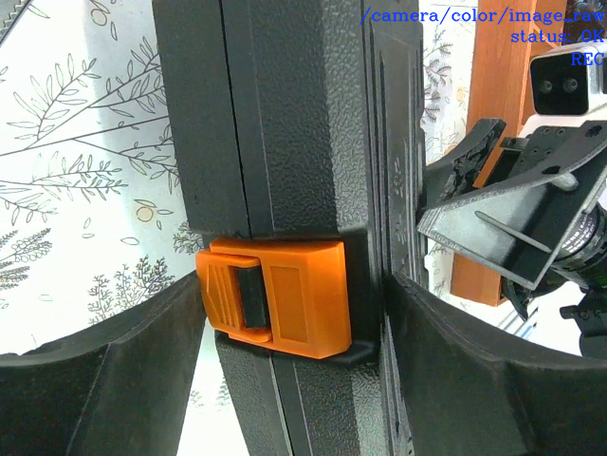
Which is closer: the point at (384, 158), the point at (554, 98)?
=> point at (384, 158)
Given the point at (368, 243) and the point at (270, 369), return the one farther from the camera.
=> point at (270, 369)
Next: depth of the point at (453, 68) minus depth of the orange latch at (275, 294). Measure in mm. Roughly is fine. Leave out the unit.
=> 217
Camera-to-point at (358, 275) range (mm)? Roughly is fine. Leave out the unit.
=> 115
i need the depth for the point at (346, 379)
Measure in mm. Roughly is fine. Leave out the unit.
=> 119
